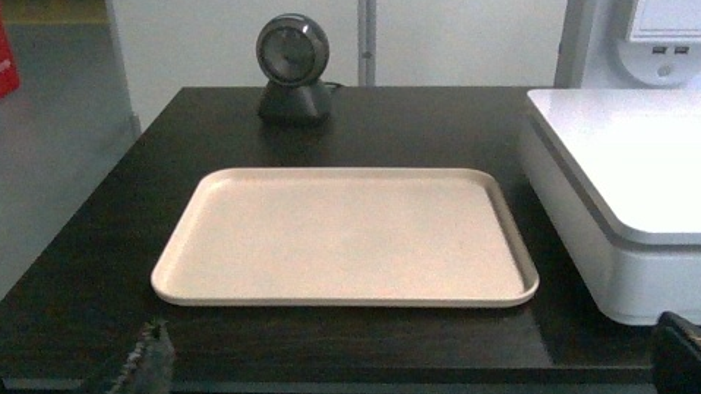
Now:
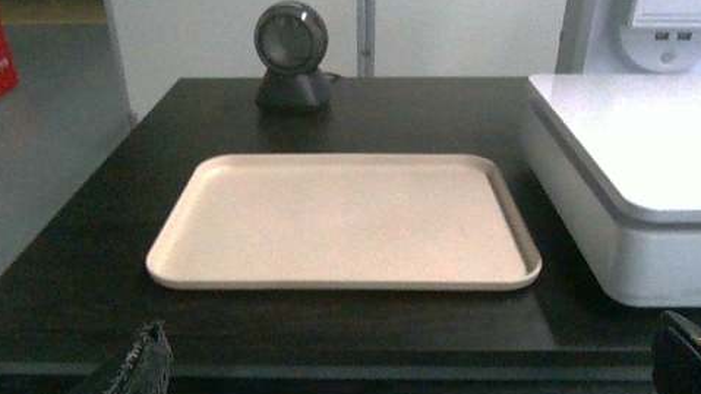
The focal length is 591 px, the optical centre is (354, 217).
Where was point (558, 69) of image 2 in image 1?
[557, 82]
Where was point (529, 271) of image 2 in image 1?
[526, 289]
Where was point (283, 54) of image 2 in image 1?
[285, 67]
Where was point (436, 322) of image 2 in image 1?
[435, 340]
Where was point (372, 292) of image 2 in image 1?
[372, 308]
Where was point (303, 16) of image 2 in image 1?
[305, 29]
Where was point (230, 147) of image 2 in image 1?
[233, 159]
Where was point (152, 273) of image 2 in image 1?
[158, 289]
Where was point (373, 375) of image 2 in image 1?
[373, 392]
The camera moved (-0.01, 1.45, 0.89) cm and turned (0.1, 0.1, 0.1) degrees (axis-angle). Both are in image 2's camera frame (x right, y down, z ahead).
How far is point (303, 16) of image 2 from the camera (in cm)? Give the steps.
In image 1: (305, 29)
Lens distortion: small
Without the rotation = (305, 29) rotated by (-0.1, -0.1, -0.1) degrees = (304, 30)
Shift in y = 30 − 16 = 14 px
Pixels from centre = 30 − 217 = -187 px
Depth = (focal length × move down − pixels from centre × move ahead) / shift = (591 × 1.45 − (-187) × 0.89) / 14 = (856.95 − (-166.43)) / 14 = 1023.38 / 14 = 73.1 cm
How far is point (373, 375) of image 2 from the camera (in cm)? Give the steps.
In image 1: (373, 392)
Lens distortion: small
Without the rotation = (373, 392) rotated by (-0.1, -0.1, -0.1) degrees = (372, 393)
Shift in y = 393 − 375 = 18 px
Pixels from centre = 393 − 217 = 176 px
Depth = (focal length × move down − pixels from centre × move ahead) / shift = (591 × 1.45 − 176 × 0.89) / 18 = (856.95 − 156.64) / 18 = 700.31 / 18 = 38.9 cm
